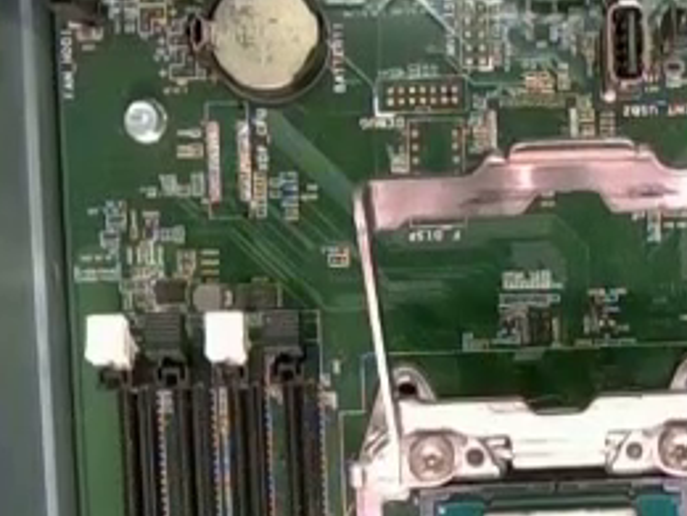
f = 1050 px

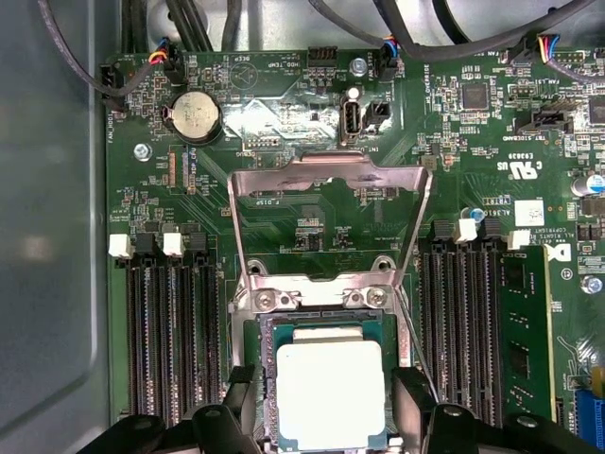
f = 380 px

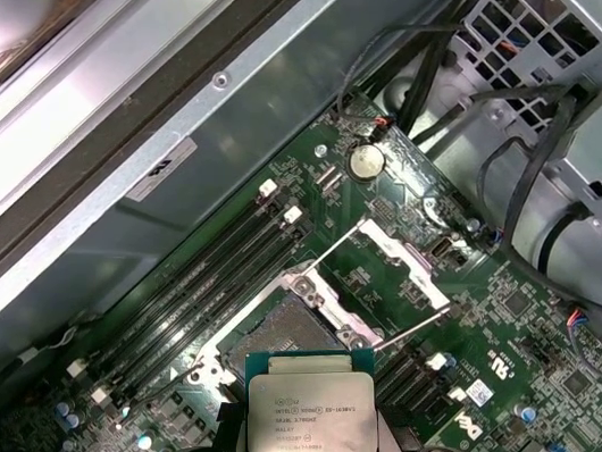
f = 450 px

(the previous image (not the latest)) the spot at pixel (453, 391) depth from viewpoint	0.16 meters
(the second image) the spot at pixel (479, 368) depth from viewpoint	0.16 meters
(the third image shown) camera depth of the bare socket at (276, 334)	0.26 meters
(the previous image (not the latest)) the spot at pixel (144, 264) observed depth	0.15 meters
